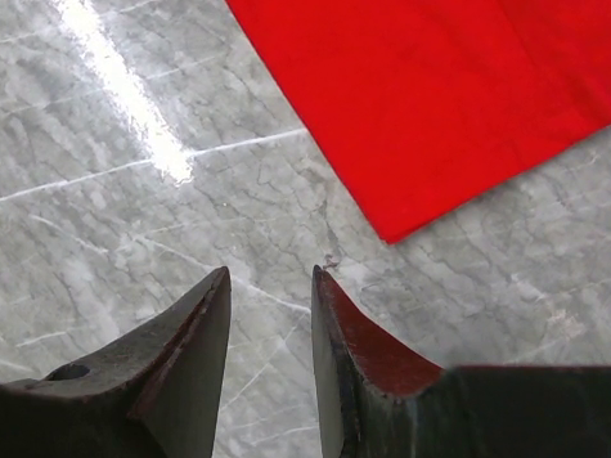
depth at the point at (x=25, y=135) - 9.9 inches
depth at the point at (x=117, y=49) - 9.4 inches
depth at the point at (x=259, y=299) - 9.7 inches
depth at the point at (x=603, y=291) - 8.9 inches
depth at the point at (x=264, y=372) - 9.8 inches
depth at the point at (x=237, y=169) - 9.4 inches
